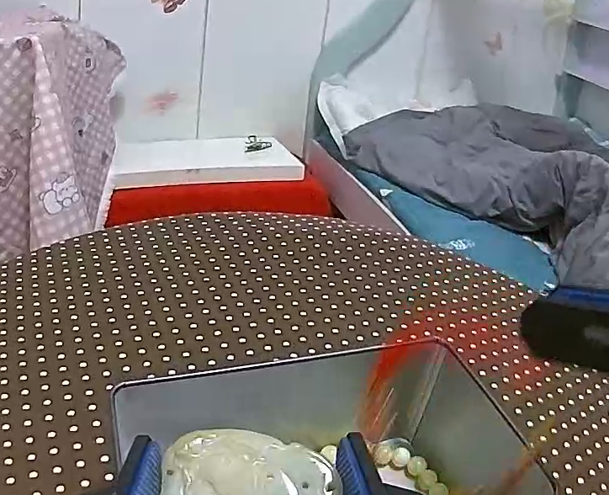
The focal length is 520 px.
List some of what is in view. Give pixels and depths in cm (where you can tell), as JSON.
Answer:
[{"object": "pale bead bracelet", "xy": [418, 467]}, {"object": "pale jade pendant", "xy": [246, 489], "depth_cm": 10.5}, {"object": "grey duvet", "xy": [540, 194], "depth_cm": 114.7}, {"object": "metal tin box", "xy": [489, 426], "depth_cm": 18.7}]

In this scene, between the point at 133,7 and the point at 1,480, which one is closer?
the point at 1,480

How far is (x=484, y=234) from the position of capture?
1.17 m

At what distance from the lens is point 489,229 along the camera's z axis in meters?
1.19

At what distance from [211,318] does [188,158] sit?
1.24 meters

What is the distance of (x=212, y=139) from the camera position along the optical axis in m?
1.68

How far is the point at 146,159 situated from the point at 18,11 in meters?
0.62

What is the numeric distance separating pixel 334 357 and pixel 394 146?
1.29 m

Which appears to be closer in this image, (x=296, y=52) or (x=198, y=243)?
(x=198, y=243)

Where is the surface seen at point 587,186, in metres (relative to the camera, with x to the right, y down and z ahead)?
(0.621, -0.151, 1.019)

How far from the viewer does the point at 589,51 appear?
184.1cm

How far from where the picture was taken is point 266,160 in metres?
1.52

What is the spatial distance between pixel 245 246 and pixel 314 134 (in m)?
1.38

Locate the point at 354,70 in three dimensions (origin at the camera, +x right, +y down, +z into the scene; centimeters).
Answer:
(17.8, -60.7, 170.8)

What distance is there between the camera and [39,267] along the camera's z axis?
347 millimetres

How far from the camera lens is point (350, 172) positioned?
1.49m

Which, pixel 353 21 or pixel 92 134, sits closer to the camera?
pixel 92 134

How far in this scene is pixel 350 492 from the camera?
10.0cm
